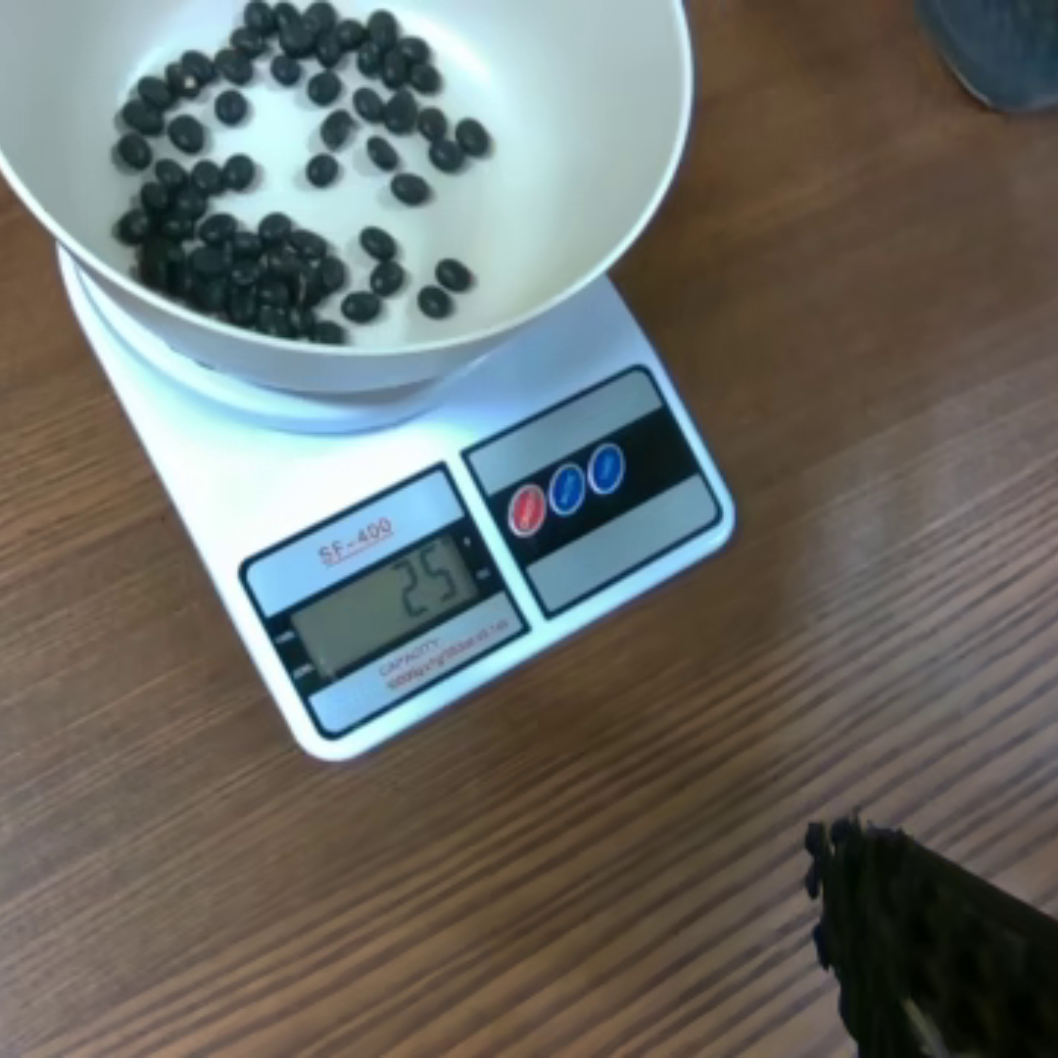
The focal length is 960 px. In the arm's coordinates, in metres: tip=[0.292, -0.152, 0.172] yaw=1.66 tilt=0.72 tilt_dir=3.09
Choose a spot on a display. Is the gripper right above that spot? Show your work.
Display: at (418, 586)
Where the gripper would land: (317, 811)
Error right in the image ≈ 0.026 m
Error up in the image ≈ 0.063 m
Image right, in the arm's axes = (cos(yaw), sin(yaw)) = (cos(1.66), sin(1.66)) = (-0.089, 0.996)
Image up, in the arm's axes = (-sin(yaw), cos(yaw)) = (-0.996, -0.089)
Move = error right * image right + error up * image up = 0.026 * (-0.089, 0.996) + 0.063 * (-0.996, -0.089) = (-0.065, 0.020) m
Goal = tip + move = (0.292, -0.152) + (-0.065, 0.020) = (0.227, -0.132) m
Distance to move = sqrt((-0.065)^2 + 0.020^2) = 0.068 m
Lined up (within 0.02 m)? 0.068 >= 0.02, so no
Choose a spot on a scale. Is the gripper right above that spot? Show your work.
Scale: at (433, 524)
Where the gripper would land: (317, 811)
Error right in the image ≈ 0.029 m
Error up in the image ≈ 0.081 m
Image right, in the arm's axes = (cos(yaw), sin(yaw)) = (cos(1.66), sin(1.66)) = (-0.089, 0.996)
Image up, in the arm's axes = (-sin(yaw), cos(yaw)) = (-0.996, -0.089)
Move = error right * image right + error up * image up = 0.029 * (-0.089, 0.996) + 0.081 * (-0.996, -0.089) = (-0.083, 0.022) m
Goal = tip + move = (0.292, -0.152) + (-0.083, 0.022) = (0.209, -0.130) m
Distance to move = sqrt((-0.083)^2 + 0.022^2) = 0.086 m
Lined up (within 0.02 m)? 0.086 >= 0.02, so no
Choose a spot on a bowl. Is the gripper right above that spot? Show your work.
Bowl: at (562, 69)
Where the gripper would land: (317, 811)
Error right in the image ≈ 0.059 m
Error up in the image ≈ 0.203 m
Image right, in the arm's axes = (cos(yaw), sin(yaw)) = (cos(1.66), sin(1.66)) = (-0.089, 0.996)
Image up, in the arm's axes = (-sin(yaw), cos(yaw)) = (-0.996, -0.089)
Move = error right * image right + error up * image up = 0.059 * (-0.089, 0.996) + 0.203 * (-0.996, -0.089) = (-0.207, 0.041) m
Goal = tip + move = (0.292, -0.152) + (-0.207, 0.041) = (0.085, -0.111) m
Distance to move = sqrt((-0.207)^2 + 0.041^2) = 0.211 m
Lined up (within 0.02 m)? 0.211 >= 0.02, so no
